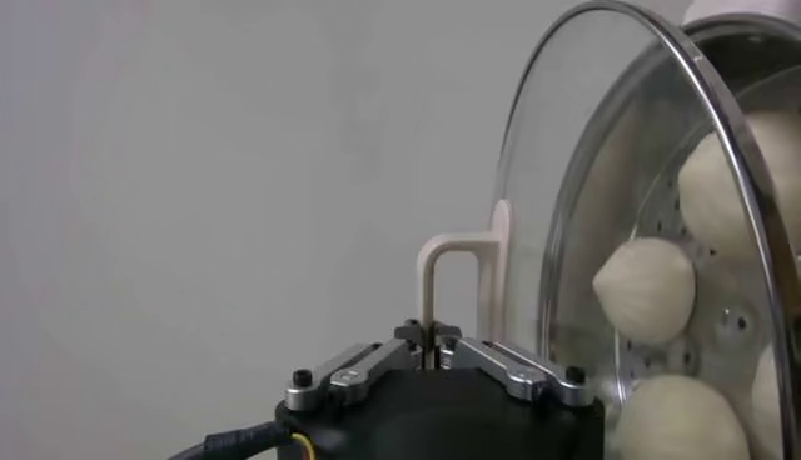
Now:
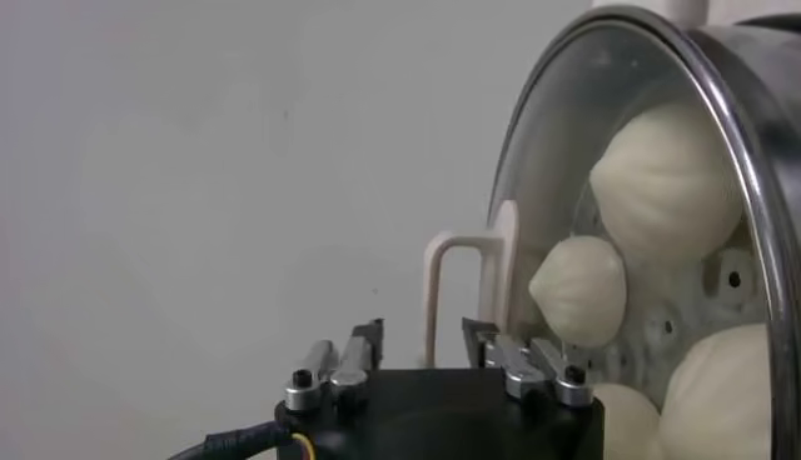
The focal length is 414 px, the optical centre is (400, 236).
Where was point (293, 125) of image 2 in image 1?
[360, 119]
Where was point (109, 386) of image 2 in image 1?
[164, 352]
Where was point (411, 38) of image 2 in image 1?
[479, 45]
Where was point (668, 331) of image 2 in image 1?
[742, 327]
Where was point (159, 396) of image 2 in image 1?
[209, 366]
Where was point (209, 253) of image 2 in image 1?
[270, 233]
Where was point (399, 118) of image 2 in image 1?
[462, 120]
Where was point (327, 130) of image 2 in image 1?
[392, 126]
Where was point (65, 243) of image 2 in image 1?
[138, 213]
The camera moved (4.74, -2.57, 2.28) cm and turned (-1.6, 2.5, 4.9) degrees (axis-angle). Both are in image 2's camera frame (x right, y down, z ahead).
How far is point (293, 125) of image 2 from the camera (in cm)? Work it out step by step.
Match in image 1: (360, 119)
Lens distortion: small
With the camera's turn undone = (360, 119) rotated by (1.6, -2.5, -4.9) degrees = (331, 110)
Parallax in x = 331 - 293 = 38 px
Pixels from centre = 331 - 400 = -69 px
Depth = (focal length · move right - pixels from centre · move ahead) / parallax = (414 · 4.74 - (-69) · 2.28) / 38 = (1962.36 - (-157.32)) / 38 = 2119.68 / 38 = 55.8 cm
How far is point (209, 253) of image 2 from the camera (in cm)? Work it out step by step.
Match in image 1: (270, 233)
Lens distortion: small
With the camera's turn undone = (270, 233) rotated by (1.6, -2.5, -4.9) degrees = (250, 233)
Parallax in x = 250 - 209 = 41 px
Pixels from centre = 250 - 400 = -150 px
Depth = (focal length · move right - pixels from centre · move ahead) / parallax = (414 · 4.74 - (-150) · 2.28) / 41 = (1962.36 - (-342)) / 41 = 2304.36 / 41 = 56.2 cm
